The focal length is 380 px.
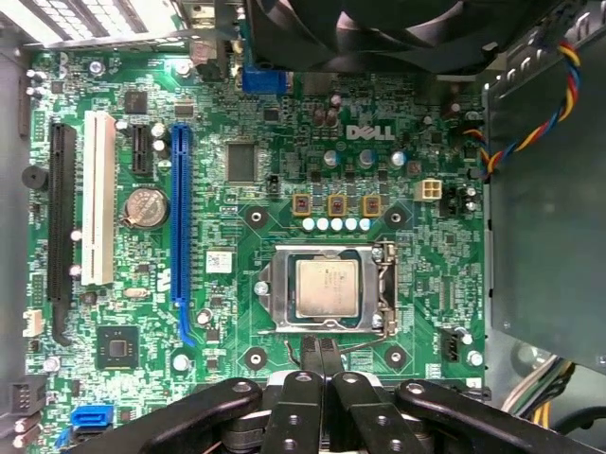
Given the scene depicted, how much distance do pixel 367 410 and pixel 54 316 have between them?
0.529 ft

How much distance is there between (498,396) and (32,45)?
0.317m

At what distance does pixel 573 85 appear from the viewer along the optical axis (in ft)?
0.424

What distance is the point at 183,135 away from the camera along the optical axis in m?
0.189

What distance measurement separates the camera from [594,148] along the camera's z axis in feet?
0.470

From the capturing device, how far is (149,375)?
0.196 meters

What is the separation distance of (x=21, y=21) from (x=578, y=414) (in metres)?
0.360

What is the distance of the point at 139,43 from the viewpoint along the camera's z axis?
192mm

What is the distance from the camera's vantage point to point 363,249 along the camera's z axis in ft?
0.659

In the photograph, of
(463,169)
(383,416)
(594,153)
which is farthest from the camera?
(463,169)

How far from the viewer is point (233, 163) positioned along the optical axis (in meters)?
0.200

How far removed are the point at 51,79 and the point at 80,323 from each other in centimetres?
13.0

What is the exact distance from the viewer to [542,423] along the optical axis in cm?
18.1

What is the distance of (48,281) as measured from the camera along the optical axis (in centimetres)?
18.5

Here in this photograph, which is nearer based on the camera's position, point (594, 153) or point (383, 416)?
point (383, 416)

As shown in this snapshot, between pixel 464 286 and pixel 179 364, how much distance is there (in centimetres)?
15.8

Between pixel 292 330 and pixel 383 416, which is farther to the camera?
pixel 292 330

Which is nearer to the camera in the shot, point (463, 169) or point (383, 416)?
point (383, 416)

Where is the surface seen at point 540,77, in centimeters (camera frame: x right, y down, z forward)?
(11.2, -7.4, 17.4)

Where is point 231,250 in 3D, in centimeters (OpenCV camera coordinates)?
(-3.7, 0.8, 20.0)

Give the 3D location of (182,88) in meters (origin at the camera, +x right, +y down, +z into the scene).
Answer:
(-0.064, -0.079, 0.201)

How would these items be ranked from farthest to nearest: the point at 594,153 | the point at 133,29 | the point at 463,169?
the point at 463,169 > the point at 133,29 > the point at 594,153

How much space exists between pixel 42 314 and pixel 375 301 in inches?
6.87
